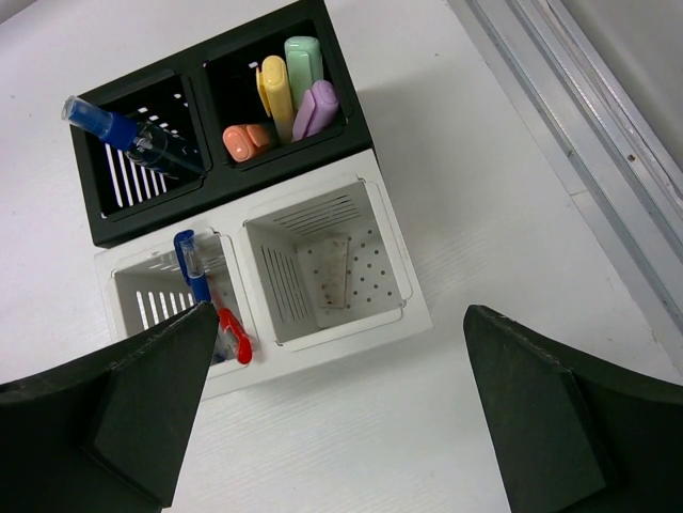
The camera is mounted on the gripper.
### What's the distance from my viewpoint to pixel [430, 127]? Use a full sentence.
The z-distance from the camera to pixel [430, 127] is 36.5 centimetres.

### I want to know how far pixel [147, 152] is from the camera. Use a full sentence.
Pixel [147, 152] sits 29.6 centimetres from the camera.

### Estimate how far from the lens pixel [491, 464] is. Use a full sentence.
Along the camera's viewing axis, pixel [491, 464] is 32.4 centimetres out.

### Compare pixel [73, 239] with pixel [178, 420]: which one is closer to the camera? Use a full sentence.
Out of pixel [73, 239] and pixel [178, 420], closest to the camera is pixel [178, 420].

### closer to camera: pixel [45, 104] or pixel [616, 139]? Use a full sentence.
Measured from the camera, the closer of pixel [45, 104] and pixel [616, 139] is pixel [616, 139].

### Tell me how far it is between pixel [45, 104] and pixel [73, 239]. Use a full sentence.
Pixel [45, 104] and pixel [73, 239] are 15.5 centimetres apart.

